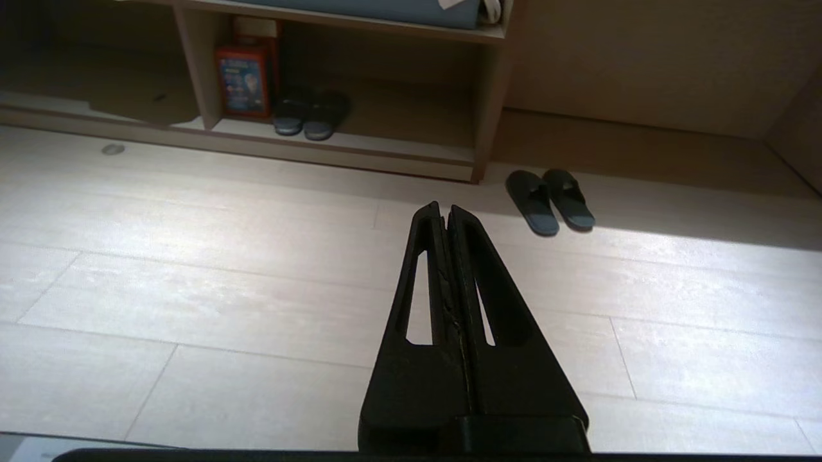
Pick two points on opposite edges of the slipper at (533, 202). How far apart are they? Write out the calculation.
Real span ≈ 9.8 cm
Opposite edges: (520, 211), (548, 194)
Span in the image = √((548 - 520)² + (211 - 194)²) = 33 px
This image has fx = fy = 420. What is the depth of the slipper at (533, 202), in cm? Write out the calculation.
Distance = focal length × real span / span in the image = 420 × 9.8 / 33 = 124.7 cm
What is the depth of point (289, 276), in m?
0.936
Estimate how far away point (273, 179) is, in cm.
118.1
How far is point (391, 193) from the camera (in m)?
1.185
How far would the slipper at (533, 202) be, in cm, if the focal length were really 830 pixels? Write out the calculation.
Distance = focal length × real span / span in the image = 830 × 9.8 / 33 = 246.5 cm
